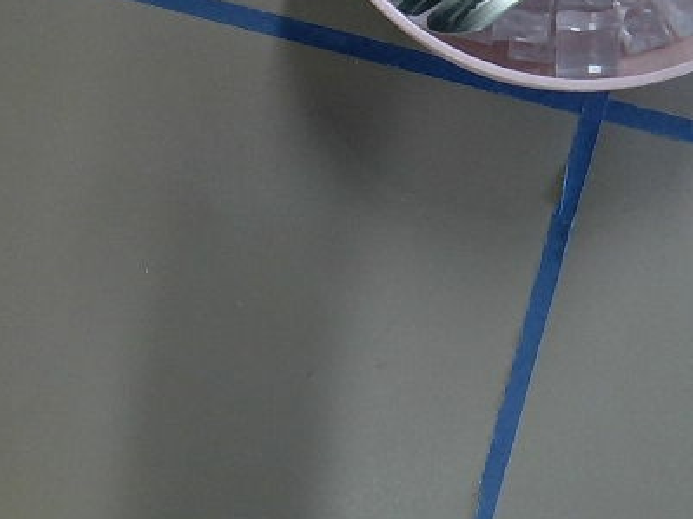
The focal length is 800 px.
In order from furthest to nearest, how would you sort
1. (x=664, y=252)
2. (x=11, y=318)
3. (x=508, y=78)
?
(x=11, y=318) > (x=664, y=252) > (x=508, y=78)

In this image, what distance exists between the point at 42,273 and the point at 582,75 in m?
0.258

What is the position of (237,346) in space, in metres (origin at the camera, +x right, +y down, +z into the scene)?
(-0.051, 0.040, 0.376)

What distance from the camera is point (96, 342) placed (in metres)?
0.382

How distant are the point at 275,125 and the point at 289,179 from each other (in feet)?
0.084

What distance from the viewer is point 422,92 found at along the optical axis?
1.202 ft

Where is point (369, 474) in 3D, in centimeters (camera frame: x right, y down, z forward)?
(1.1, 10.0, 37.3)

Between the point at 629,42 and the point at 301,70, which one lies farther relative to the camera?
the point at 301,70

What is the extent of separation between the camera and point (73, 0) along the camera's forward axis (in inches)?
14.87

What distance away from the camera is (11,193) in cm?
38.3

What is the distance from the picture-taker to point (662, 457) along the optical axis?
363 millimetres

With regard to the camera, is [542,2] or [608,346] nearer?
[542,2]

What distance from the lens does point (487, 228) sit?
366 mm

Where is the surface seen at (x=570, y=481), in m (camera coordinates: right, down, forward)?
(0.103, 0.102, 0.366)

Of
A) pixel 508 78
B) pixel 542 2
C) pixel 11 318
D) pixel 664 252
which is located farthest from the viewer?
pixel 11 318

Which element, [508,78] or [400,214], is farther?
[400,214]

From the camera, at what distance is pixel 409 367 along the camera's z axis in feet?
1.216

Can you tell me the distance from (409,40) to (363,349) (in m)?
0.144

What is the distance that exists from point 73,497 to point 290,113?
8.17 inches

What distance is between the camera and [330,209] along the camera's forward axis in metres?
0.371

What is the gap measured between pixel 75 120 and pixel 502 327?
0.723ft

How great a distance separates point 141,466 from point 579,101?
0.867 feet

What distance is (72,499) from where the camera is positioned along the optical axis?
0.384m
